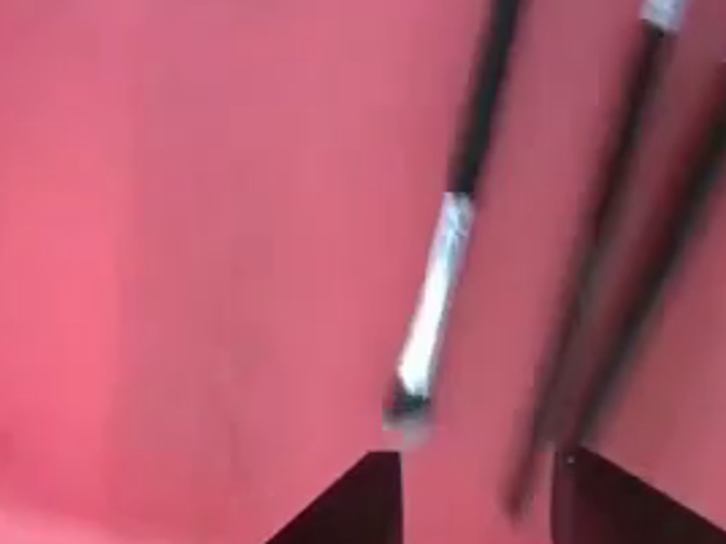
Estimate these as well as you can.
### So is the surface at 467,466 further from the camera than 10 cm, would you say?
Yep.

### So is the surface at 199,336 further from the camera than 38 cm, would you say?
Nope.

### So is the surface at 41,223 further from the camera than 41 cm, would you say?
Nope.

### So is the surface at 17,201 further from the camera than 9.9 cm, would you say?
Yep.

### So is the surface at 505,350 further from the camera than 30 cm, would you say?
Nope.

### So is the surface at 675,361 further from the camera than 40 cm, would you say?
Nope.

